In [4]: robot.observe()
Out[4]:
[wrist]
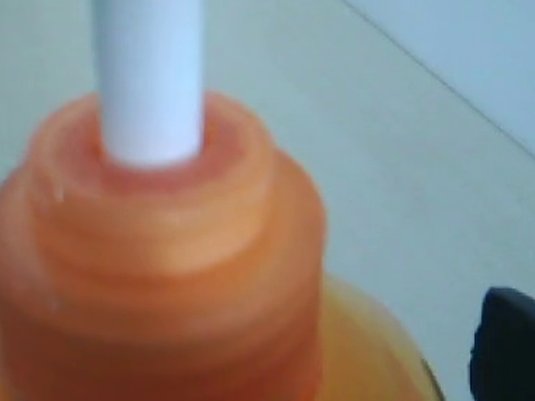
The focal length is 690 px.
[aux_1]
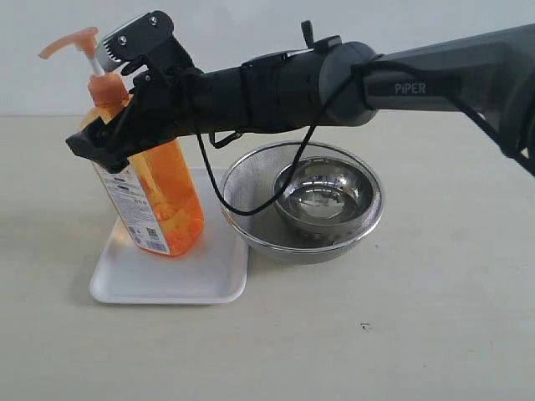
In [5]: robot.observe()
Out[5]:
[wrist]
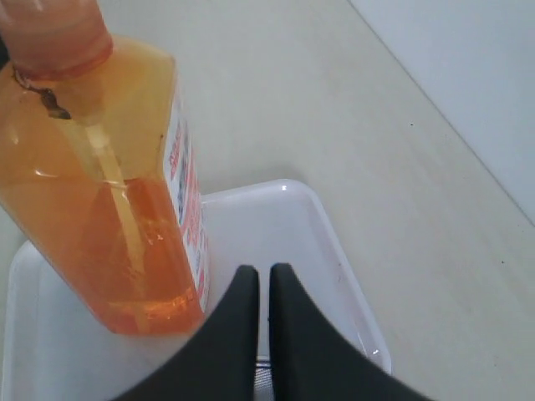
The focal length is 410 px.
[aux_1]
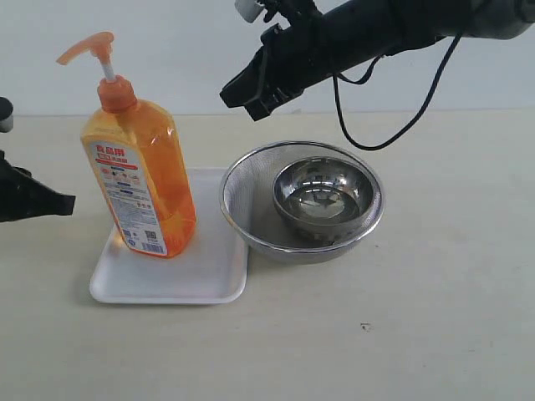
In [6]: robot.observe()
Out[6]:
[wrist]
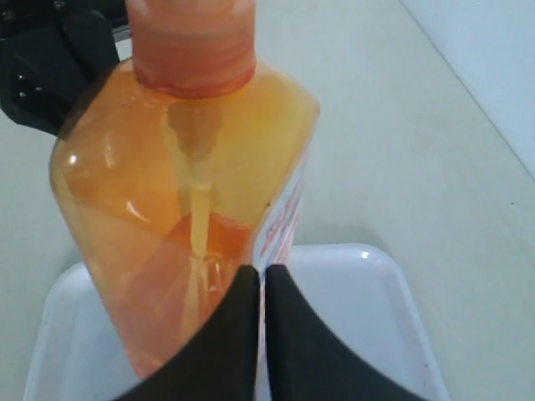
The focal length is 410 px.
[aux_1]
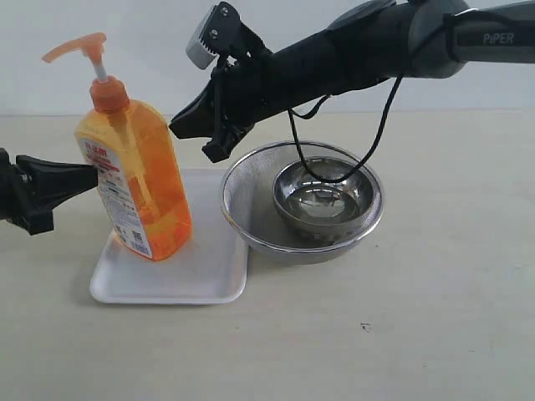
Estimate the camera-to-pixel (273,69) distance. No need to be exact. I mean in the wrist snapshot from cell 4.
About 52cm from the camera.
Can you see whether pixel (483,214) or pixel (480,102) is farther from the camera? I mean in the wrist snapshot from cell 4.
Farther: pixel (480,102)
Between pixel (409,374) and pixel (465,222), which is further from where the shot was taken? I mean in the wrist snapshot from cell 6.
That would be pixel (465,222).
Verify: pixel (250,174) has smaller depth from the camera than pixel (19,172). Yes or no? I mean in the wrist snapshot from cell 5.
No
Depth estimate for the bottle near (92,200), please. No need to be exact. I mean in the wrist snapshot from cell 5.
The camera is 17cm from the bottle near (92,200).
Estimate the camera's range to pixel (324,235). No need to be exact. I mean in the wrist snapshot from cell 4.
It's 39cm away.
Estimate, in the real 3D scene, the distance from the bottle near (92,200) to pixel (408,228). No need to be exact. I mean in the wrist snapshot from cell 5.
Close to 29cm.
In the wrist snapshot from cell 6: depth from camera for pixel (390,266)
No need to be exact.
34cm, roughly.
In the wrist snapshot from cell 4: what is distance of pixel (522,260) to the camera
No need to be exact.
Its depth is about 40cm.
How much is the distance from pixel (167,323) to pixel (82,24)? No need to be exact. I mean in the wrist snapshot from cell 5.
21cm or so.
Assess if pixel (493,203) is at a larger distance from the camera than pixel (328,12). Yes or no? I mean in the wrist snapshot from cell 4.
No
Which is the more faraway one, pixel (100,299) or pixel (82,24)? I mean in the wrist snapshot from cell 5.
Pixel (100,299) is farther.
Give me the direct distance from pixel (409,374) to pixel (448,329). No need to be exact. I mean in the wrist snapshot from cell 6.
Somewhere around 5cm.
